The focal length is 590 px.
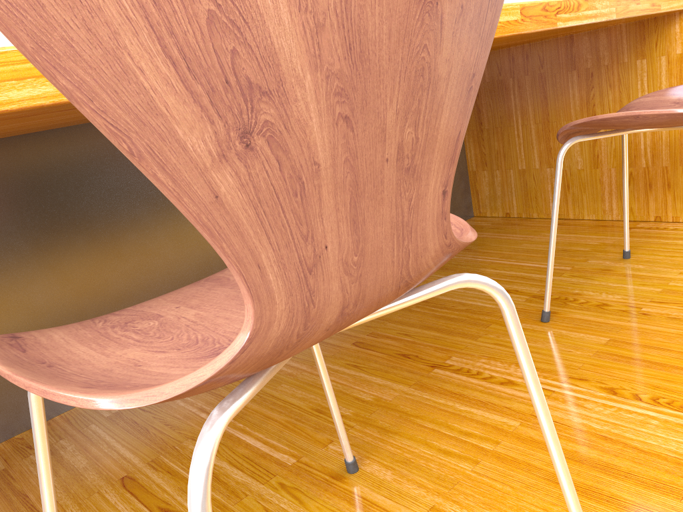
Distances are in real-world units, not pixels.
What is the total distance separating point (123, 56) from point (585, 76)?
1.72 meters

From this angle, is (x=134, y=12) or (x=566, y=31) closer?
(x=134, y=12)

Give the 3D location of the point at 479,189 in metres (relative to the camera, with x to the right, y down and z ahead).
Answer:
(0.49, -0.24, 2.10)

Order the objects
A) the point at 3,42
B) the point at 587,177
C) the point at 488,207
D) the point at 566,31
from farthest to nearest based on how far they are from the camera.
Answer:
the point at 3,42
the point at 488,207
the point at 587,177
the point at 566,31

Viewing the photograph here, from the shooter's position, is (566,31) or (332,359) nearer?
(332,359)

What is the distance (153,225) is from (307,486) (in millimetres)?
725

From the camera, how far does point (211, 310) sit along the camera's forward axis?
19.9 inches

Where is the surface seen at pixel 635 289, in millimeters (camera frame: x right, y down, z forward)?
(637, 71, 1280)

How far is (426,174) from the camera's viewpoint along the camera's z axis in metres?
0.40

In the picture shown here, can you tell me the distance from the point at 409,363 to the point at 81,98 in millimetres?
972

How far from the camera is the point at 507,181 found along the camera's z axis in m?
2.00

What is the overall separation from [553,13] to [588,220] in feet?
3.15

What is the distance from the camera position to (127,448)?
104cm

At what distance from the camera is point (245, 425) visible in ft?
3.40

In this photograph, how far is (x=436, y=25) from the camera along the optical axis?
37 centimetres

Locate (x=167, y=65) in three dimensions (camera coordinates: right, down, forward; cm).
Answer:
(-8, -8, 26)

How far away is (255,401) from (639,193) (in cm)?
126

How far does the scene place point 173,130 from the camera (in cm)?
27

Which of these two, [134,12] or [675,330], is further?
[675,330]

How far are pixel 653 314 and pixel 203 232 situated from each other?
1.10 metres

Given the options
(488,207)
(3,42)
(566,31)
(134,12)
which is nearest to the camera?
(134,12)

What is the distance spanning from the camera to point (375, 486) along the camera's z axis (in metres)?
0.81

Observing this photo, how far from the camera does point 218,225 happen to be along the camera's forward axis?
30 centimetres
